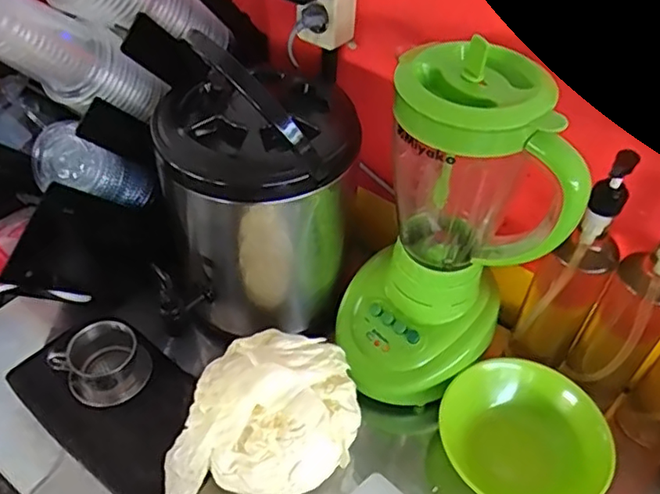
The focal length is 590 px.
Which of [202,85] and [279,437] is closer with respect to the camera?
[279,437]

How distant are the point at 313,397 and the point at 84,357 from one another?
28.8 centimetres

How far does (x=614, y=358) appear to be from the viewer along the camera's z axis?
62.2cm

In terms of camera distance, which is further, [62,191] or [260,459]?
[62,191]

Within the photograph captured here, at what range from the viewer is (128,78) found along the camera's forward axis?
0.629m

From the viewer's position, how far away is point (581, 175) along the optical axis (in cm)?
49.0

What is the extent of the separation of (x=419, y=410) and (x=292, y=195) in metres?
0.311

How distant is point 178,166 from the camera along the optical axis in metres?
0.610

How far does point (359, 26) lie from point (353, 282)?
0.300m

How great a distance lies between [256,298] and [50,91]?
0.318m

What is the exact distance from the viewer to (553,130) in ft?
1.526

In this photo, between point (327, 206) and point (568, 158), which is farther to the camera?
point (327, 206)

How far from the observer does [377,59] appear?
721 millimetres

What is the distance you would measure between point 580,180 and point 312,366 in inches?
12.18

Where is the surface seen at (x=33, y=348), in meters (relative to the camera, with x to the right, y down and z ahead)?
(-0.371, 0.127, 0.741)

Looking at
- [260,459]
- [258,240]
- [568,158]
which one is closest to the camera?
[568,158]

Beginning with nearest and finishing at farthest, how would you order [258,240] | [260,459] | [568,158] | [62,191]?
[568,158]
[260,459]
[62,191]
[258,240]

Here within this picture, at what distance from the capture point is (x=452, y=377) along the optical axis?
2.145 ft

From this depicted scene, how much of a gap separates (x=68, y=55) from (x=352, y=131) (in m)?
0.305

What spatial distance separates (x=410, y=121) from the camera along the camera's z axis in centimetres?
51.8

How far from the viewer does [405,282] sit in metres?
0.650

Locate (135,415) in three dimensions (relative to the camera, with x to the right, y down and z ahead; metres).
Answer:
(-0.219, 0.190, 0.668)

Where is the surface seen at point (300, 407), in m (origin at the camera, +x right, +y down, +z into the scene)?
(-0.029, 0.156, 0.577)
